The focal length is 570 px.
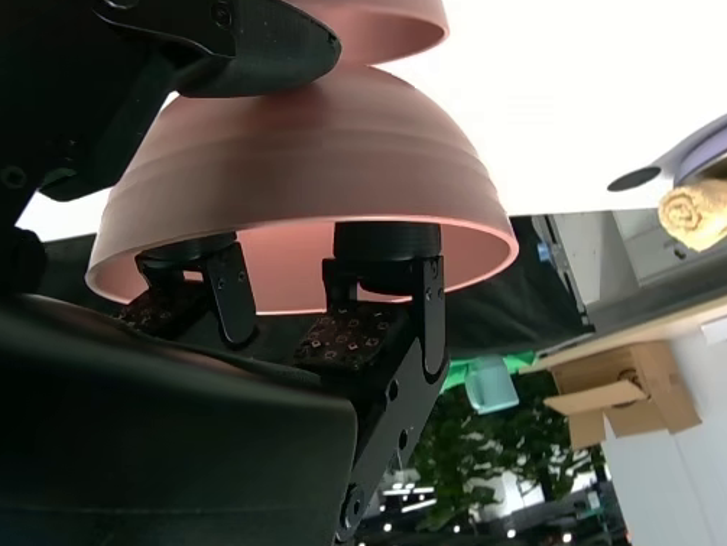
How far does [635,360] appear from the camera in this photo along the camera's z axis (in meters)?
1.932

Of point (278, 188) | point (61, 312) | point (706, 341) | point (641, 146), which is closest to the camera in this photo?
point (61, 312)

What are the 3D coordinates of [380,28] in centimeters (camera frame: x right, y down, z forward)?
(0.6, -9.1, 20.9)

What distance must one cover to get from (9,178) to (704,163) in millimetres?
583

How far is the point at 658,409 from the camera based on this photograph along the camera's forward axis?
76.33 inches

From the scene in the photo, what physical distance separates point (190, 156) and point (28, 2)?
53 mm

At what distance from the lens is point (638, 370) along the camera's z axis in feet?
6.323

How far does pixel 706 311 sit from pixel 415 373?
5.779 feet

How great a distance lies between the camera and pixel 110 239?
5.02 inches

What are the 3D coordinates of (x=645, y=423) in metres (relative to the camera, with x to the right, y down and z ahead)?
(0.991, 0.532, 1.996)

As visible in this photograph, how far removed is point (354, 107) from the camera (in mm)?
124

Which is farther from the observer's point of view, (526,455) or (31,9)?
(526,455)

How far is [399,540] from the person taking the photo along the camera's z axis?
4577 mm

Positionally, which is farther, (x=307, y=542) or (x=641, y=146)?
(x=641, y=146)

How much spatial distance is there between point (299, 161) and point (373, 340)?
0.040 meters

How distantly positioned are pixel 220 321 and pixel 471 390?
909 mm

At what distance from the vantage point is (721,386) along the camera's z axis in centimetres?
186.1

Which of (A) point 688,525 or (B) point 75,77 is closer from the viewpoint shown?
(B) point 75,77

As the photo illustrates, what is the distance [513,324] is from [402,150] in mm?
940

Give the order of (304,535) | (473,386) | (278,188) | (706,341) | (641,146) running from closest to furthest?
(304,535), (278,188), (641,146), (473,386), (706,341)

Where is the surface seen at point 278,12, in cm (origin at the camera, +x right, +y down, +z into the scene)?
(-1.5, -4.7, 10.0)

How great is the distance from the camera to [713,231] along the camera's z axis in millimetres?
536

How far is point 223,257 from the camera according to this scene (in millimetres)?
137
